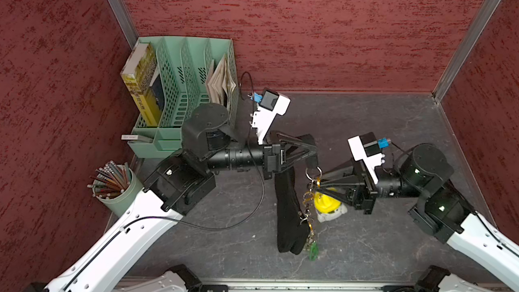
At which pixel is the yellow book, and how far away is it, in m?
(136, 74), 0.922 m
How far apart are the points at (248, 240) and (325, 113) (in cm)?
56.3
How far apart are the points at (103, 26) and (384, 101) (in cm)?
104.2
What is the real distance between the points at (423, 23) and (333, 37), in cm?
30.9
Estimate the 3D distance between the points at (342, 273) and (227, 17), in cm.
87.0
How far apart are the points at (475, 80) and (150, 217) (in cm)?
110.5
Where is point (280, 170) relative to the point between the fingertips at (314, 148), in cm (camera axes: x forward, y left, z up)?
-2.3, 6.3, -3.7
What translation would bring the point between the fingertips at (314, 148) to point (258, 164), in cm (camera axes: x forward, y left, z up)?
-3.7, 10.0, -2.4
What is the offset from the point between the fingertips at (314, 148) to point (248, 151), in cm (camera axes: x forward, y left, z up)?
-4.8, 11.7, 0.0
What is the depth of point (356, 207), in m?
0.543
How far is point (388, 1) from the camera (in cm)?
95.1
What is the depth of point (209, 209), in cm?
91.9
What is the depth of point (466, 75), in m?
1.097
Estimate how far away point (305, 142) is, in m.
0.533
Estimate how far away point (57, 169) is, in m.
0.720
